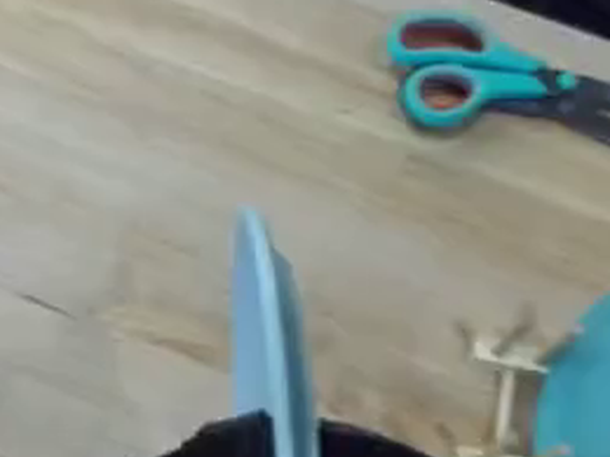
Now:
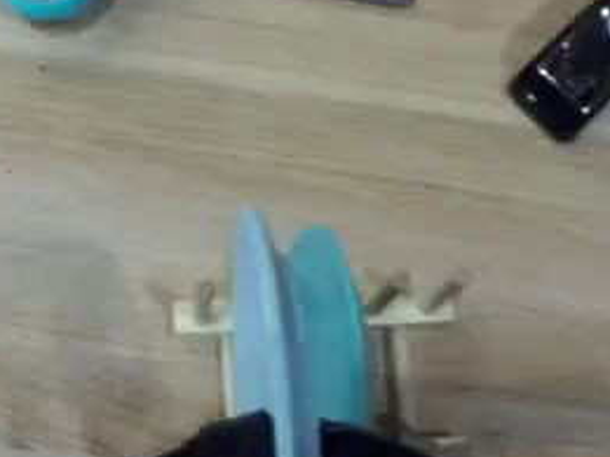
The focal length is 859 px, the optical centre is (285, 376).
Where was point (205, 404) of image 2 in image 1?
[479, 417]
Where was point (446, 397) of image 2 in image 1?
out of view
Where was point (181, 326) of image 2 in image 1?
[479, 354]
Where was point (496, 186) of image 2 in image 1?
out of view
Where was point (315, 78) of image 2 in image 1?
[606, 207]
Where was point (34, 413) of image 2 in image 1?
[355, 391]
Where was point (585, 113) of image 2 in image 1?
out of view
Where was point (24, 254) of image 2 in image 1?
[372, 279]
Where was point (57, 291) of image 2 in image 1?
[390, 310]
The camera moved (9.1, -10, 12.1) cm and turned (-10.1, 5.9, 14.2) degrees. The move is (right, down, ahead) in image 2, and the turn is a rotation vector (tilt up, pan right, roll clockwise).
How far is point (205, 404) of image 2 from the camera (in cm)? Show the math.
Same point in image 1: (479, 417)
Lens distortion: small
Corrected for the turn = (479, 417) rotated by (10.1, -5.9, -14.2) degrees = (376, 229)
Parallax in y = 229 - 404 = -175 px
Pixels from centre = 229 - 376 = -147 px
Depth = (focal length · move down - pixels from centre · move ahead) / parallax = (859 · (-10) - (-147) · 12.1) / (-175) = (-8590 - (-1778.7)) / (-175) = -6811.3 / (-175) = 38.9 cm
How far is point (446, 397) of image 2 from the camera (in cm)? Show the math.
Same point in image 1: out of view, so can't triangulate
Estimated depth ≈ 39.9 cm
